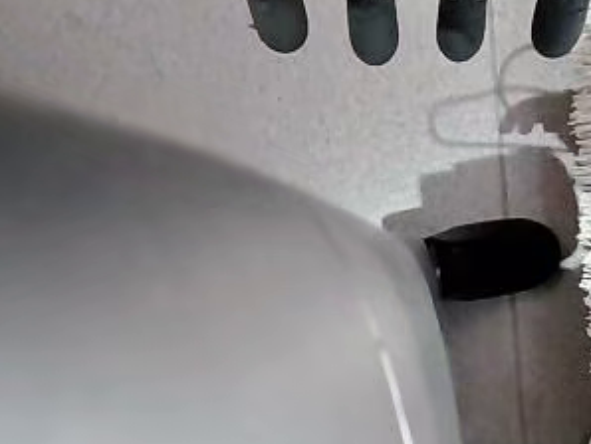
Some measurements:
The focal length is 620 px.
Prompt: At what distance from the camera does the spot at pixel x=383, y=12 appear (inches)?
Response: 6.9 inches

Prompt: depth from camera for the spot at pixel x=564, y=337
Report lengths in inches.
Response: 22.1 inches

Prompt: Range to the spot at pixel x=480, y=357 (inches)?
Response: 22.7 inches

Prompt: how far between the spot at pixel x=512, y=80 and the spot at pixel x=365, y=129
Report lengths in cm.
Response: 15.1 centimeters

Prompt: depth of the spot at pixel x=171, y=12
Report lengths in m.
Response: 0.660 meters

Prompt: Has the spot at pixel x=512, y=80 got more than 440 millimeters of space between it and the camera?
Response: yep

